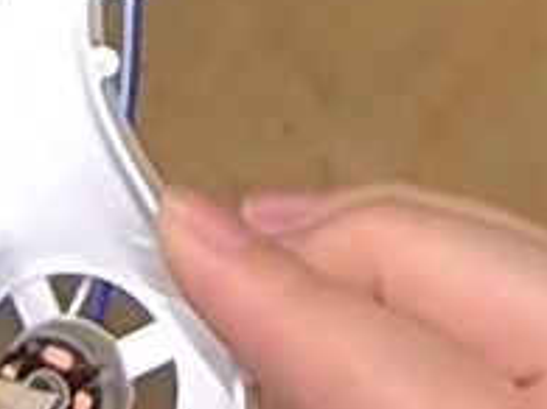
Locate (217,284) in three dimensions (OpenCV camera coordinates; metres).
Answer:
(-0.006, 0.009, 0.175)

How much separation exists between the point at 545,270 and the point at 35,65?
0.065m

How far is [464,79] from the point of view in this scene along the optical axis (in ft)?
1.561

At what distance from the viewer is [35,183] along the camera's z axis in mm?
197

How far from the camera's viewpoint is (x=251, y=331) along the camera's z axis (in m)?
0.174

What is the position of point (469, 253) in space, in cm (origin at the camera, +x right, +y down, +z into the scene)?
(2.2, 0.5, 18.0)

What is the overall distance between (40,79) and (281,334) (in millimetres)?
46

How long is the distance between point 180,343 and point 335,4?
29.3 centimetres

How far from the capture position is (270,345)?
0.173 meters

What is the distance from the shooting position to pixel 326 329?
0.170 m

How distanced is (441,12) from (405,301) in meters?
0.311

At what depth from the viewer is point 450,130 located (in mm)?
469

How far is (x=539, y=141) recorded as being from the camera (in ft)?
1.553

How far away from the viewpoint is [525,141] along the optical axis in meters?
0.473

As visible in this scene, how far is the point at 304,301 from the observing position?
0.570 feet

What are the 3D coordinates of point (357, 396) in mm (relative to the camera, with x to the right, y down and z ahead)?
(9, 20, 168)
